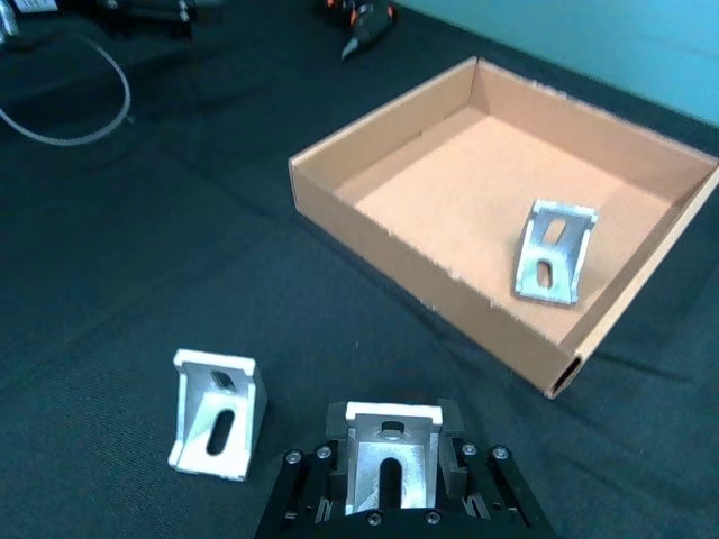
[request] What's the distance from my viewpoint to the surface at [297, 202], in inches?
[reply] Approximately 11.9 in.
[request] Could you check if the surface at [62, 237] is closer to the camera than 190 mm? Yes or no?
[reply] No.
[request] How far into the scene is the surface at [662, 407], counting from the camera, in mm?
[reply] Approximately 221 mm.
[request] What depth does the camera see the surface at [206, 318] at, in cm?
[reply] Approximately 25.1 cm.
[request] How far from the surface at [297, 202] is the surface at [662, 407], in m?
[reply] Approximately 0.241 m.
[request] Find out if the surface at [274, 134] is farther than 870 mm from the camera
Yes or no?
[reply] No.
